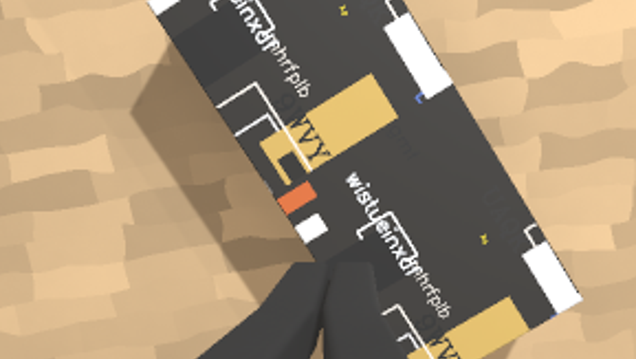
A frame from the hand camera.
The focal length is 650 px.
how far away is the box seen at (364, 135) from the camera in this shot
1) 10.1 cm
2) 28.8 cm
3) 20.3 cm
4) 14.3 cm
2) 28.8 cm
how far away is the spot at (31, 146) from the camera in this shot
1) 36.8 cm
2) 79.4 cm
1) 36.8 cm
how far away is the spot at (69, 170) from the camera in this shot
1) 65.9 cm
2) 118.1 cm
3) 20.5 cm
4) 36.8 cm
4) 36.8 cm
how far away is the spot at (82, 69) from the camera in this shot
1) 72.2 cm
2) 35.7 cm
2) 35.7 cm
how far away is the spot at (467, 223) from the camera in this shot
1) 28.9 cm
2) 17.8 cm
1) 28.9 cm
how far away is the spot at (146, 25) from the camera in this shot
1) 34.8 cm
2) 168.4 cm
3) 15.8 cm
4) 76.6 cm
1) 34.8 cm
